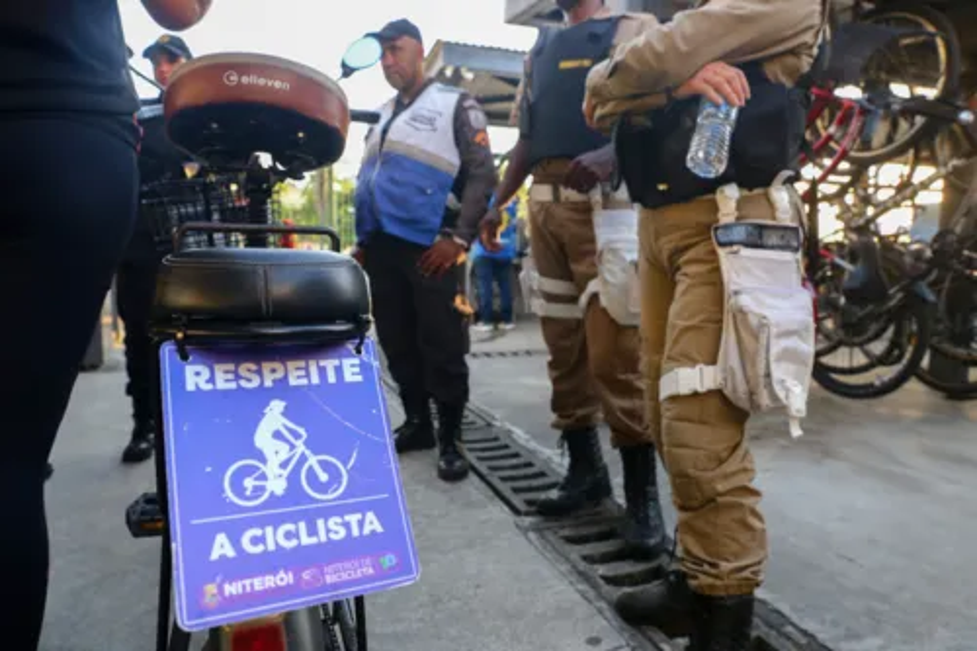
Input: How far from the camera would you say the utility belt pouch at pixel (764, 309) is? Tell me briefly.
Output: That's 1.76 m.
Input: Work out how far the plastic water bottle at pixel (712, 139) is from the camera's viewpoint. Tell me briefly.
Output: Close to 1.82 m.
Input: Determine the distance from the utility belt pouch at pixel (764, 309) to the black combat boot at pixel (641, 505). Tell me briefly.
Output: I'd say 0.81 m.
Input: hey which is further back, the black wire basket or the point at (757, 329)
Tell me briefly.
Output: It's the black wire basket.
